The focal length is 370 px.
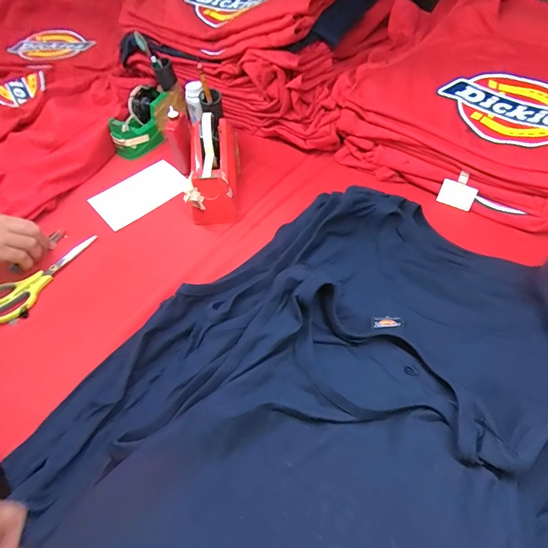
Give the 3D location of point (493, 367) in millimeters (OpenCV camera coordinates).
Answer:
(248, 105, 423)

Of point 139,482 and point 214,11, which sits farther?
point 214,11

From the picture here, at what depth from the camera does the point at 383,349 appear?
0.46 m

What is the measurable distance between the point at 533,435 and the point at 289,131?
2.002ft

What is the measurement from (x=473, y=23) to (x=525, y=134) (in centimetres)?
24.5

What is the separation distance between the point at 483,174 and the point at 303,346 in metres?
0.41

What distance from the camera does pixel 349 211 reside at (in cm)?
53.5

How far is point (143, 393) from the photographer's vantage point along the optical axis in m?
0.45

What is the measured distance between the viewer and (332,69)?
668mm

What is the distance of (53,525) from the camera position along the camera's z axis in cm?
36.4

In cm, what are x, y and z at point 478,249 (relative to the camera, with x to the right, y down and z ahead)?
(34.9, -4.2, 64.0)

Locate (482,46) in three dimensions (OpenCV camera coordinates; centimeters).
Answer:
(35.5, -38.8, 63.9)

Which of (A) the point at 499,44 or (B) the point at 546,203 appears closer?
(B) the point at 546,203

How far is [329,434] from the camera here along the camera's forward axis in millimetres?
395

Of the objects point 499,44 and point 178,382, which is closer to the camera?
point 178,382

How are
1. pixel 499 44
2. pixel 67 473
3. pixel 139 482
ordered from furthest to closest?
pixel 499 44 > pixel 67 473 > pixel 139 482

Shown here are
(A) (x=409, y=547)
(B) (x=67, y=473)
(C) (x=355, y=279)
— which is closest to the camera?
(A) (x=409, y=547)

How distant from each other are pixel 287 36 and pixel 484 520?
681 mm

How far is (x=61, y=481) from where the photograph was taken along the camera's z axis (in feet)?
1.30

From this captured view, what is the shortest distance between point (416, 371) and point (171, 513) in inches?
11.72

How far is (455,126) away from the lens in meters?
0.60

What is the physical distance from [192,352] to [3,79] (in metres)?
0.88

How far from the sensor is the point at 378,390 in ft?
1.38
